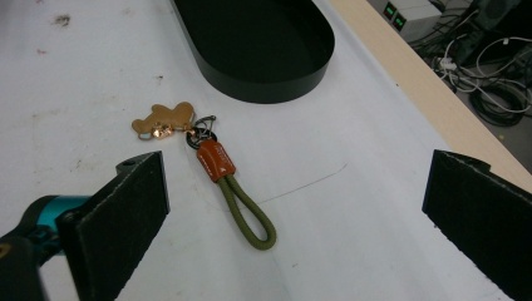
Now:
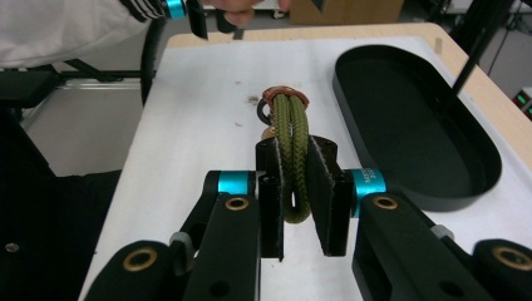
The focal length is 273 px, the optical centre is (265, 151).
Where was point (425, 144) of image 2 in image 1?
[270, 39]
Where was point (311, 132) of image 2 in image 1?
[139, 47]
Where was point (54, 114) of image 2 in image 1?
out of view
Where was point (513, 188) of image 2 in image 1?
[351, 66]
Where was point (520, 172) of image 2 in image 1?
[357, 50]
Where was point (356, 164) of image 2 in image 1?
[195, 72]
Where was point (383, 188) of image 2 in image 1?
on the gripper
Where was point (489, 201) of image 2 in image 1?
[330, 82]
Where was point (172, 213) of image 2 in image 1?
out of view
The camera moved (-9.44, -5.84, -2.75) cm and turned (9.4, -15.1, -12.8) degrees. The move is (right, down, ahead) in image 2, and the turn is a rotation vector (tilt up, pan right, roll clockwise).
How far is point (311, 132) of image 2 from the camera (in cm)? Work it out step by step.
Match in image 1: (139, 47)
Lens distortion: small
Without the rotation = (139, 47) rotated by (-9.4, 15.1, 12.8) degrees = (240, 86)
Shift in x = 240 - 311 = -71 px
Pixels from centre = 240 - 265 = -25 px
Depth = (focal length * move right - pixels from centre * move ahead) / shift = (273 * (-9.44) - (-25) * (-2.75)) / (-71) = (-2577.12 - 68.75) / (-71) = -2645.87 / (-71) = 37.3 cm
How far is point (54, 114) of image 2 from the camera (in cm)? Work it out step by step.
Match in image 1: out of view, so can't triangulate
Depth: about 137.0 cm
